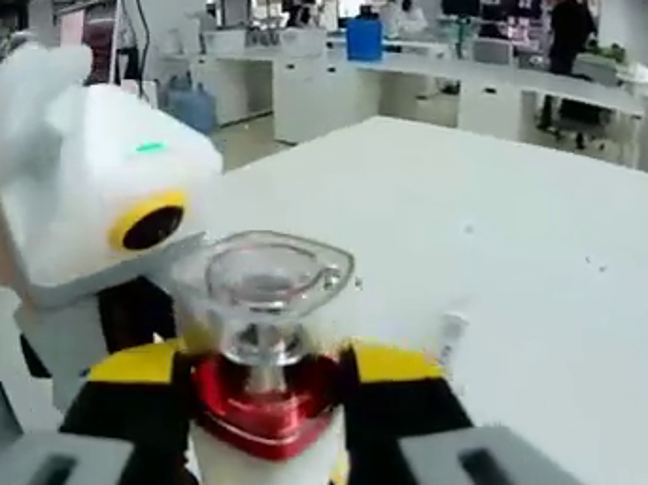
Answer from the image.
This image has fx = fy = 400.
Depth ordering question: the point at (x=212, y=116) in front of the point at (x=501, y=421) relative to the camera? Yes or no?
no
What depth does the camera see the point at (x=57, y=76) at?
approx. 0.088 metres
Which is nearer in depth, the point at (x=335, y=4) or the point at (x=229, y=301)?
the point at (x=229, y=301)
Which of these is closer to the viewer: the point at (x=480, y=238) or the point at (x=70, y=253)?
the point at (x=70, y=253)
